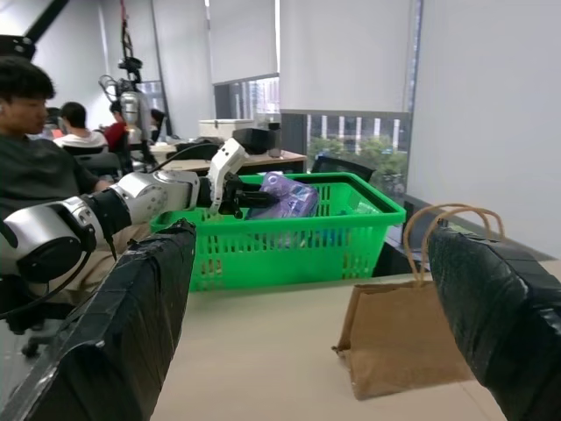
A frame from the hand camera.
1. how far away is point <197, 198> from the camera in this shot
[millimetres]
about 533 mm
2. how far away is point <327, 254> from the camera in this shot
[millimetres]
about 538 mm
3. how far away is point <244, 262> from the camera in this shot
[millimetres]
about 516 mm
4. how far away is point <129, 194> from the camera in this shot
[millimetres]
about 438 mm
5. how far away is point <358, 227> from the camera in this shot
[millimetres]
about 528 mm
6. how far away is point <454, 301> from the camera in this shot
[millimetres]
about 86 mm
